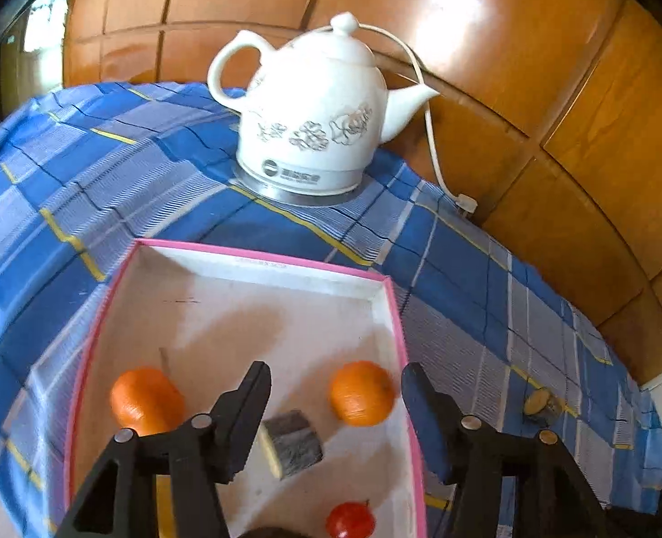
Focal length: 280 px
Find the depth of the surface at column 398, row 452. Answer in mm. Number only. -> 135
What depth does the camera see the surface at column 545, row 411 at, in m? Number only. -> 0.177
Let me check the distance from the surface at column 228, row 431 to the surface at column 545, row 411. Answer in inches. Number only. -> 10.7
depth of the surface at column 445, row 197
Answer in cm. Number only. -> 40.4
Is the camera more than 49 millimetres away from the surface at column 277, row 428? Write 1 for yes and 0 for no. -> 1
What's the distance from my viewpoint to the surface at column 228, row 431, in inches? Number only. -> 2.6
